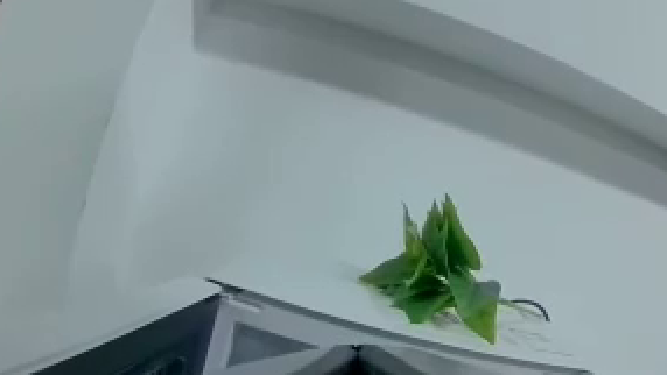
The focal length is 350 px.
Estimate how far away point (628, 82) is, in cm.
61.2
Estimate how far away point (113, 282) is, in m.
0.61
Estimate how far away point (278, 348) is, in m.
0.27
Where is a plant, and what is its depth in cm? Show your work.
Position in the image: (434, 266)
Edges: (403, 238), (497, 314)
Span in the image = sqrt((497 - 403)^2 + (314 - 238)^2) = 121 px
Physical span ≈ 12.2 cm
Depth = focal length * physical span / span in the image = 350 * 12.2 / 121 = 35.3 cm
